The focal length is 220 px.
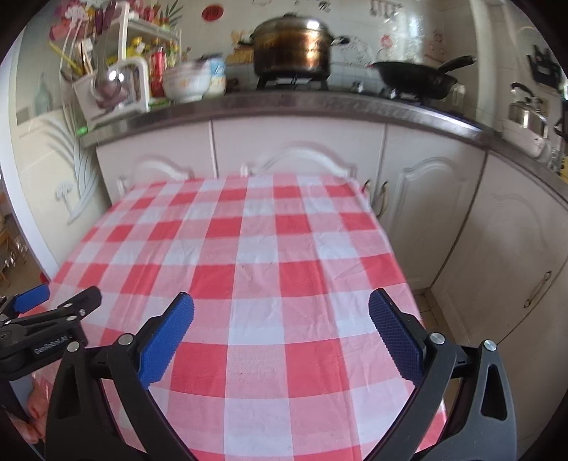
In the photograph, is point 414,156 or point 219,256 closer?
point 219,256

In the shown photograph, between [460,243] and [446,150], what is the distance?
370mm

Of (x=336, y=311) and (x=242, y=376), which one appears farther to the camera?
(x=336, y=311)

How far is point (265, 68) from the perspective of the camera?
499 mm

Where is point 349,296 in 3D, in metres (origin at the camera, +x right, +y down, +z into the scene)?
(0.077, 0.073, 0.229)

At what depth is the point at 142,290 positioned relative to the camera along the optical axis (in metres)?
0.234

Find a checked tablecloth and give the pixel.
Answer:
(269, 255)

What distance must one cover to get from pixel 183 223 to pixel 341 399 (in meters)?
0.347

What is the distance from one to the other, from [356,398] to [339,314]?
9.3 centimetres

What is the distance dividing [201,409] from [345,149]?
529 mm

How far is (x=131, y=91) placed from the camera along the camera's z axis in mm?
366

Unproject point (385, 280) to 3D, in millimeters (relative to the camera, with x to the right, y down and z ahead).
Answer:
(130, 61, 244)

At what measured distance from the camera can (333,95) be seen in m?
0.373

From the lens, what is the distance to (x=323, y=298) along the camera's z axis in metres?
0.229

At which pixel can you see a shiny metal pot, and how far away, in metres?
(293, 44), 0.429 metres

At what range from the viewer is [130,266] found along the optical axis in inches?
10.51

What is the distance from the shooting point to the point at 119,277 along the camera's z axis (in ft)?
0.816

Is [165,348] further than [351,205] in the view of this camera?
No

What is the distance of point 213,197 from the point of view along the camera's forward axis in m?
0.425
